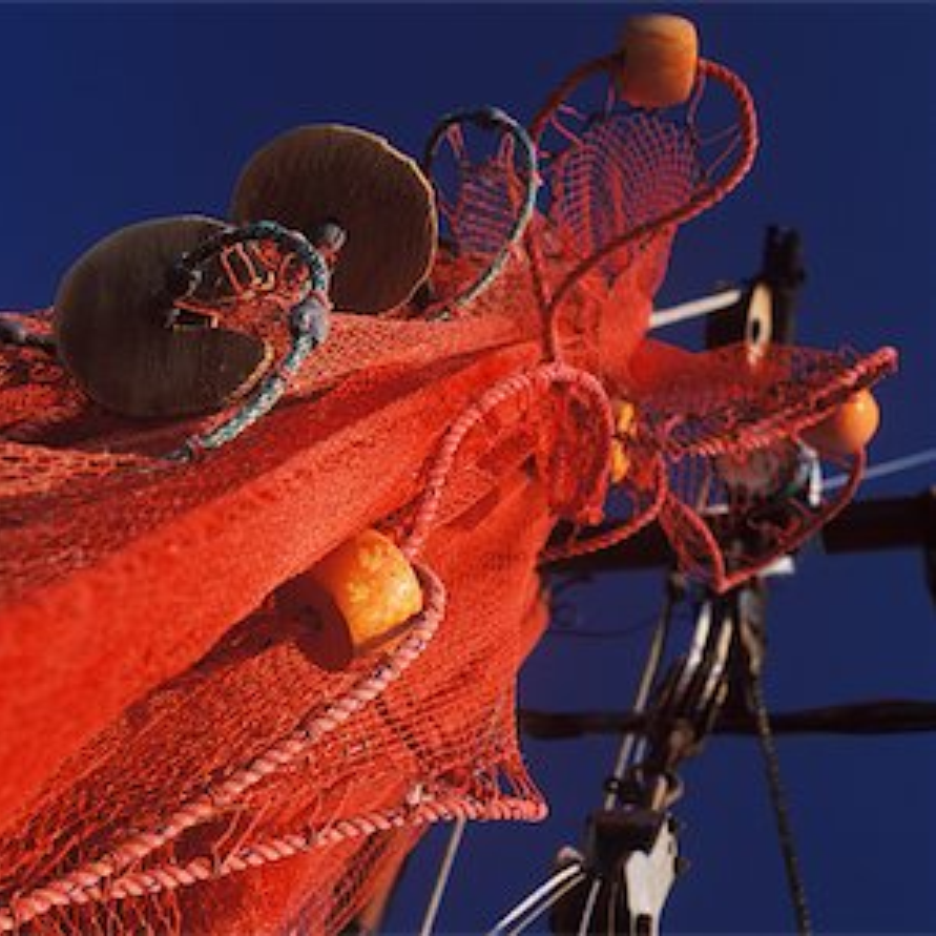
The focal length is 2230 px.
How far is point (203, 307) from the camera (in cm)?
153.5
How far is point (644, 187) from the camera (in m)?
2.032
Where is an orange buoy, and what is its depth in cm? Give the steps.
Pixel: (354, 600)
Edges: (300, 647), (401, 556)
Apparent span = √((401 - 300)² + (647 - 556)²) = 136 px
Real span ≈ 8.6 cm
Depth = focal length · real span / apparent span = 2230 · 8.6 / 136 = 141.0 cm
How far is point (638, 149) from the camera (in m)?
2.040
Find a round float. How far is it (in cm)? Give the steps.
Pixel: (351, 203)
Edges: (269, 143), (427, 272)
Apparent span = √((427 - 269)² + (272 - 143)²) = 204 px
Real span ≈ 15.8 cm
Depth = focal length · real span / apparent span = 2230 · 15.8 / 204 = 172.7 cm
